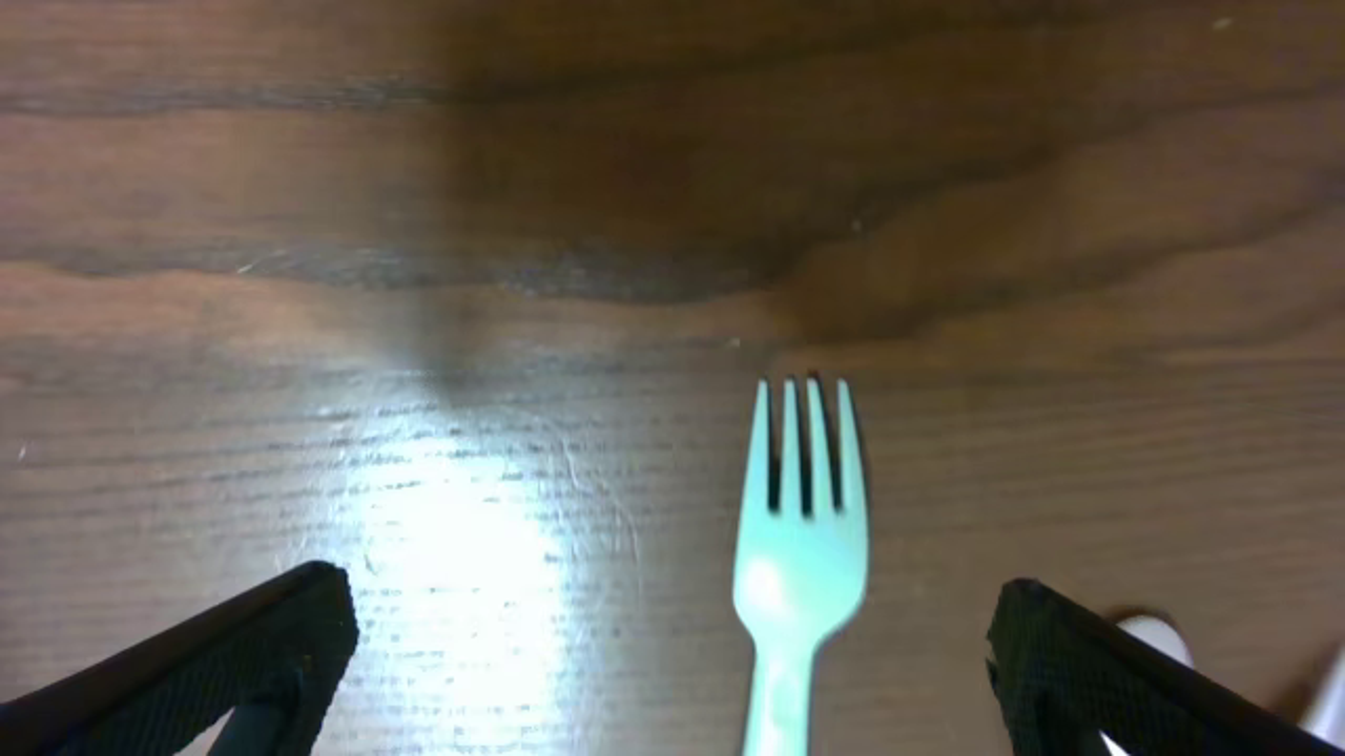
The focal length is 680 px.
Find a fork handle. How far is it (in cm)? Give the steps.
Position in the image: (782, 675)
Edges: (751, 699), (807, 703)
Size in the image = sqrt((807 - 751)^2 + (703 - 699)^2) = 56 px
Physical size: about 1.3 cm
Distance = focal length * physical size / size in the image = 680 * 1.3 / 56 = 15.8 cm
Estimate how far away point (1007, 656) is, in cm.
9.2
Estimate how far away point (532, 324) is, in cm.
12.5
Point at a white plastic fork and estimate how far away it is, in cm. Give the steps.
Position in the image: (801, 565)
Edges: (736, 567), (866, 567)
Size in the image = 866 - 736 = 130 px
Physical size: about 2.6 cm
Distance = focal length * physical size / size in the image = 680 * 2.6 / 130 = 13.6 cm
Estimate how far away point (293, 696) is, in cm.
8.4
